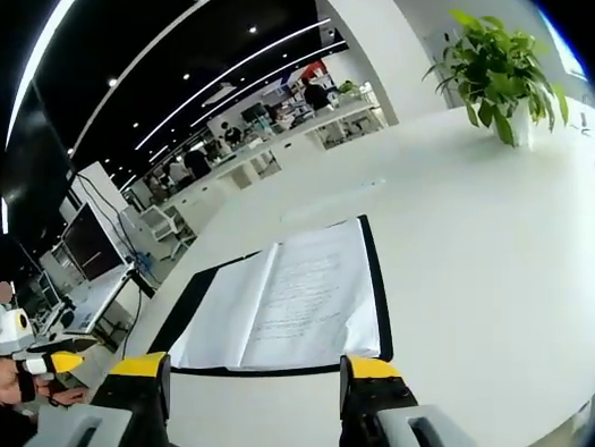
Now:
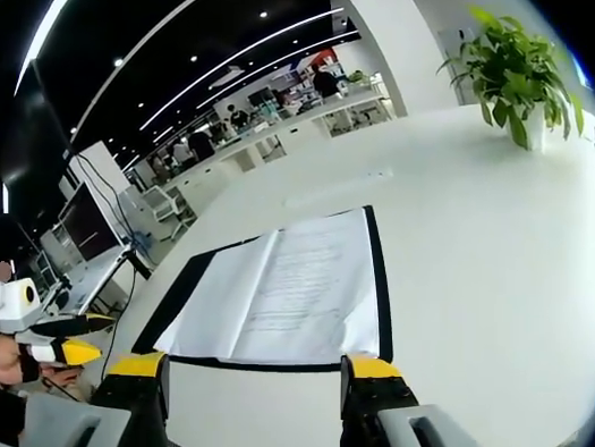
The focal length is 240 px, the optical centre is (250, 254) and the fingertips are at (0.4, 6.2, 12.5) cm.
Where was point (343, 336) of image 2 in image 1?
[346, 339]
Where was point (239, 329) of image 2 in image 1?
[246, 339]
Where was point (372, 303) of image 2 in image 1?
[370, 306]
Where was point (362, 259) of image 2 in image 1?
[359, 266]
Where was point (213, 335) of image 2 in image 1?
[221, 346]
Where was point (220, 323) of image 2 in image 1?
[227, 335]
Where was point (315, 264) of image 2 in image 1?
[315, 274]
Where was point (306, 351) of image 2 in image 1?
[311, 355]
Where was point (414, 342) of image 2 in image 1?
[412, 343]
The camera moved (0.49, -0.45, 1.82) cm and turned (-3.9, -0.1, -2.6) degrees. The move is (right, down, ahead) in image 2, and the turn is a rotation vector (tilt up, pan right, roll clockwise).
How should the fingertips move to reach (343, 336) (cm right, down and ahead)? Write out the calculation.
In image 1: (346, 339)
Lens distortion: too large to triangulate
Estimated depth ≈ 23.3 cm
Right of the camera ≈ 10.1 cm
Down from the camera ≈ 8.8 cm
From the fingertips = (right, down, depth) − fingertips = (10.1, 8.8, 23.3) − (0.4, 6.2, 12.5) = (9.7, 2.6, 10.8) cm
Would closing now pinch that exact spot? no
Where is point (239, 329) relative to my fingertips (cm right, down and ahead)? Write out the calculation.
In image 1: (246, 339)
Lens distortion: small
Corrected for the turn = (246, 339) rotated by (3.9, 0.1, 2.6) degrees = (243, 321)
Parallax in y = 321 − 329 = -8 px, too small to triangulate
Estimated depth ≈ 32.8 cm
Right of the camera ≈ -1.5 cm
Down from the camera ≈ 10.6 cm
From the fingertips = (right, down, depth) − fingertips = (-1.5, 10.6, 32.8) − (0.4, 6.2, 12.5) = (-1.9, 4.4, 20.3) cm
Would closing now pinch that exact spot? no
